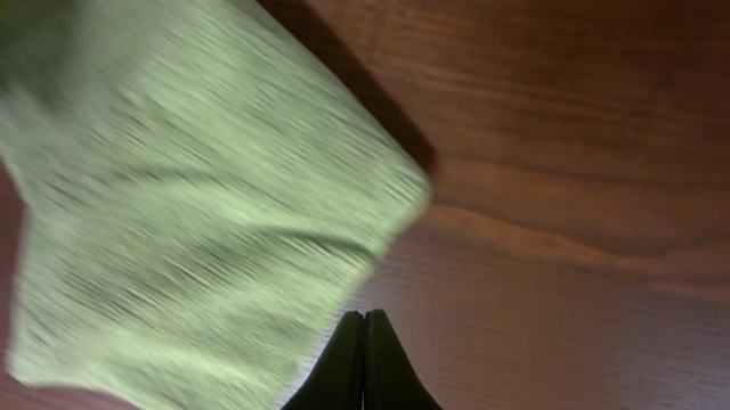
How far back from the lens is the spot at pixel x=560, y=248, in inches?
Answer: 7.7 inches
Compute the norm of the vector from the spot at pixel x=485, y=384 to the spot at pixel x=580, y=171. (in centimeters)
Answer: 13.3 centimeters
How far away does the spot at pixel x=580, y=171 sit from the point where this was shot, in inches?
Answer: 7.4 inches
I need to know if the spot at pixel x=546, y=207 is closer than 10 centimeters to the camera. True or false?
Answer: False
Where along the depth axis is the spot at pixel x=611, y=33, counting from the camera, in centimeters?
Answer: 17.4 centimeters
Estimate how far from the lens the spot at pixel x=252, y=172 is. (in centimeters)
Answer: 20.7 centimeters
